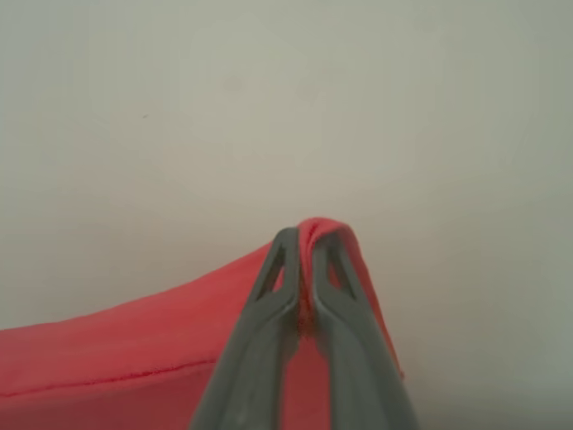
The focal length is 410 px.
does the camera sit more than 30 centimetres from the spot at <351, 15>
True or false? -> False.
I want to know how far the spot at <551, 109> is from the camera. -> Roughly 20.0 centimetres.
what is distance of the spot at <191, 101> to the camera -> Roughly 26.7 centimetres.
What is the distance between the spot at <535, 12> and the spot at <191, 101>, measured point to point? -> Roughly 19.7 centimetres.
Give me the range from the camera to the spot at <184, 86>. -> Roughly 26.0 centimetres.
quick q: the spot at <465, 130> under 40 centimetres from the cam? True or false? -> True.
